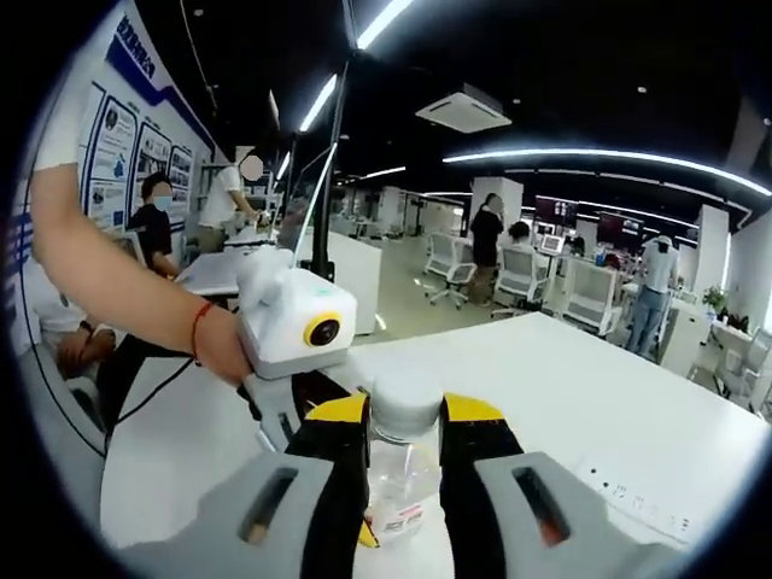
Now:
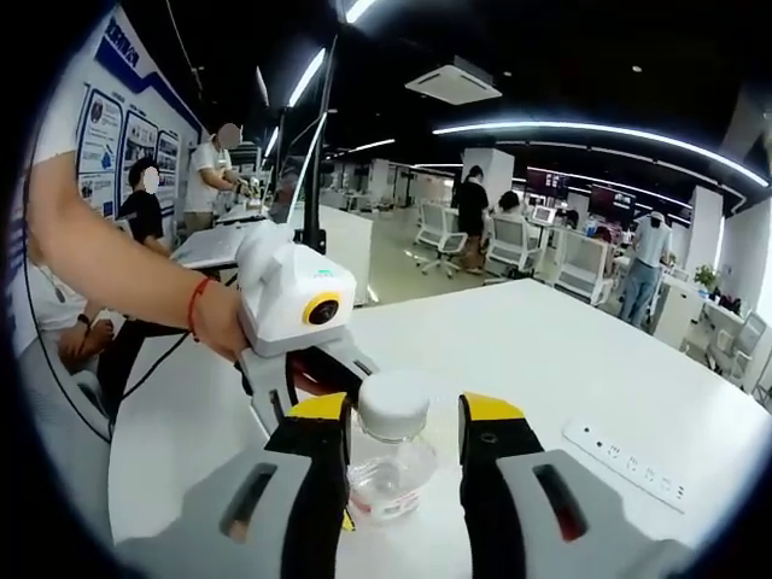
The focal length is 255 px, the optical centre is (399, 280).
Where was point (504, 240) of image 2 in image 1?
[513, 271]
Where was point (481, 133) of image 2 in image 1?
[491, 161]
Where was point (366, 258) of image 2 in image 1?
[374, 287]
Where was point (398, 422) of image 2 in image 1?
moved
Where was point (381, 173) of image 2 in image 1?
[392, 200]
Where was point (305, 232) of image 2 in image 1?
[314, 258]
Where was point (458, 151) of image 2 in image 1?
[468, 179]
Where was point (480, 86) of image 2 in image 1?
[490, 114]
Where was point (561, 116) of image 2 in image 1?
[569, 142]
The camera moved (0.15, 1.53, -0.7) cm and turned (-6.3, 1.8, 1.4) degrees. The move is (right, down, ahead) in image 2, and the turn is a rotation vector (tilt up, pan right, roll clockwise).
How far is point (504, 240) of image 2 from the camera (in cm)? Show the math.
In image 1: (513, 271)
Lens distortion: too large to triangulate
Estimated depth ≈ 266.0 cm
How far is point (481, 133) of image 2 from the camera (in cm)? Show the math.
In image 1: (491, 161)
Lens distortion: too large to triangulate
Estimated depth ≈ 441.5 cm
